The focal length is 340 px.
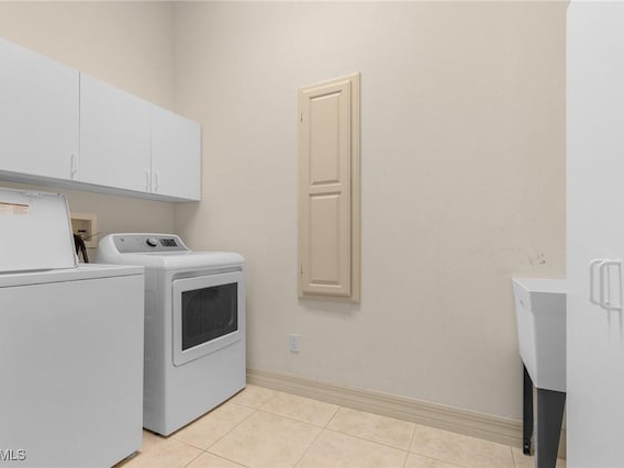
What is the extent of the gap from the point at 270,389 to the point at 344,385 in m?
0.54

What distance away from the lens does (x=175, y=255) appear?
1.97m

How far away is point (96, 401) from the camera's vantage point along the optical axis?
54.4 inches

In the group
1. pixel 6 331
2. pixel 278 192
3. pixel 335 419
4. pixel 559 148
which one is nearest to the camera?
pixel 6 331

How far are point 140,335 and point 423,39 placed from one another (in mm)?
2159

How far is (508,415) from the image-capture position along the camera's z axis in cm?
174

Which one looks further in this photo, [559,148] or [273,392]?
[273,392]

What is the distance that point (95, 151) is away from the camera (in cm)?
182

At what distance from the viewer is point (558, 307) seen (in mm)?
1264

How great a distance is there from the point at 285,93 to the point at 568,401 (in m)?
2.16

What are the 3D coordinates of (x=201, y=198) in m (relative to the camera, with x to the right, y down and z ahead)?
(-0.86, -0.28, 2.62)

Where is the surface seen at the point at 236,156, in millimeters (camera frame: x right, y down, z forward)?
(-557, -571, 2477)

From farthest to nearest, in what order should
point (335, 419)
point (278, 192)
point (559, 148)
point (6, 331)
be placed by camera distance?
point (278, 192) > point (335, 419) > point (559, 148) > point (6, 331)

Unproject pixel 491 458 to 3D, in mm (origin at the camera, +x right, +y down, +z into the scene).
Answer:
(844, 1058, 1626)

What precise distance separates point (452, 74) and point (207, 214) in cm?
188

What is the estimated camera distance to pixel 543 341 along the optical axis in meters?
1.29

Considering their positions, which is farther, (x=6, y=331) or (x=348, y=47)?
(x=348, y=47)

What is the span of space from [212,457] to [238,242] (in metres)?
1.33

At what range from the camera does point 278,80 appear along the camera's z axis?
2325mm

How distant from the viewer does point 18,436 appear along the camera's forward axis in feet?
3.76

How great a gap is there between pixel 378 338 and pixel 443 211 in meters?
0.83

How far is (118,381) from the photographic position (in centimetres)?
147
